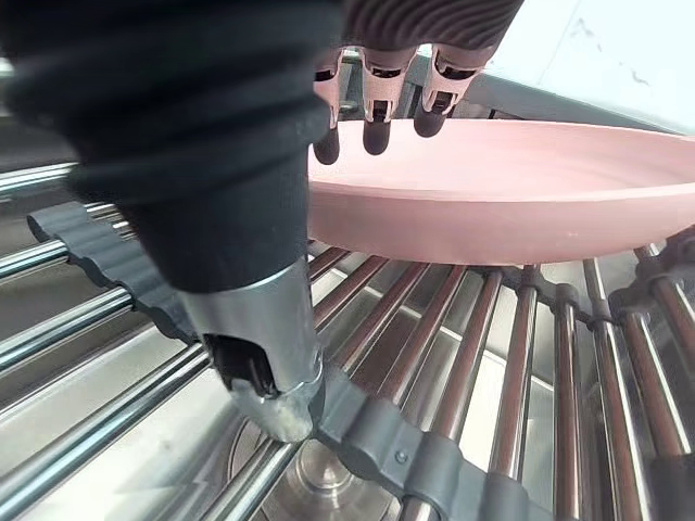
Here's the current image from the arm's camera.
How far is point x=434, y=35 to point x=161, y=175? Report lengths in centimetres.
6.7 cm.
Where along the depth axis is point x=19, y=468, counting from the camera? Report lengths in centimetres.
7.3 cm.
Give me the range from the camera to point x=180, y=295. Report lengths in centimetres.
5.5 cm.
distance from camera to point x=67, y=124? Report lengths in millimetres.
39 mm.
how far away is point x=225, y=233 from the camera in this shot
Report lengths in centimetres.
4.7 cm.
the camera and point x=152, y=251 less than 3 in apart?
Yes.
